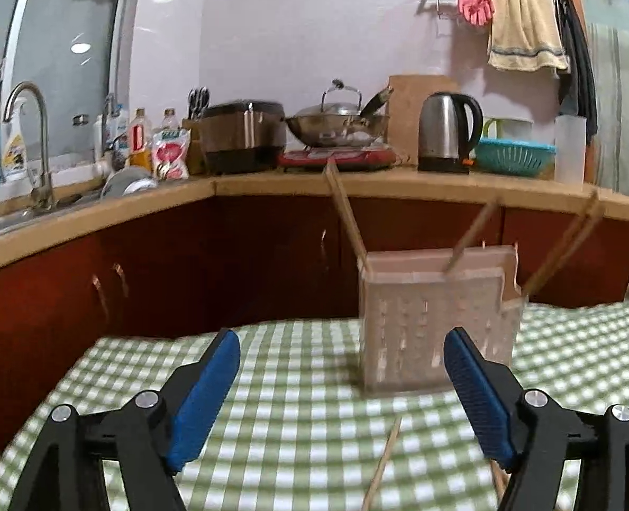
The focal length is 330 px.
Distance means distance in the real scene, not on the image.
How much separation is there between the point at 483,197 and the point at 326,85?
35.14 inches

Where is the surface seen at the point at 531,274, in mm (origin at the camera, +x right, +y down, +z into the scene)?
(477, 45, 606)

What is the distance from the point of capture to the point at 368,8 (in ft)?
3.375

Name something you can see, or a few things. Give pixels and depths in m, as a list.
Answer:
- kitchen counter (396,183): 0.658 m
- green checked tablecloth (248,490): 0.220 m
- kettle (449,130): 0.771 m
- pale slotted holder (441,316): 0.290 m

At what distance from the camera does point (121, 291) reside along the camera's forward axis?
1.967 ft

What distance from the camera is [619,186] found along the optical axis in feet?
3.313

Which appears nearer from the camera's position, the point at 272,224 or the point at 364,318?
the point at 364,318

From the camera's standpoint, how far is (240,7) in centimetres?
122.6

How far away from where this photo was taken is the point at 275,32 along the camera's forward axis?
3.963ft

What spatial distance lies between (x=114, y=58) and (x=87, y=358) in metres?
1.321

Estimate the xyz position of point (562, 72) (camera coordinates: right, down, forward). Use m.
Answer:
(0.852, -0.648, 0.758)

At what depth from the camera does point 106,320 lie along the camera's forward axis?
554 mm

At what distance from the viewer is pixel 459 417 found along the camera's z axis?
283mm

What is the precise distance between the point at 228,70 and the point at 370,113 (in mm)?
981

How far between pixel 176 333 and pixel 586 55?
1.573 metres

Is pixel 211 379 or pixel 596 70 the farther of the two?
pixel 596 70

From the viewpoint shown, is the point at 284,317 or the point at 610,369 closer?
the point at 610,369

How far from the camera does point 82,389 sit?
32.5 cm
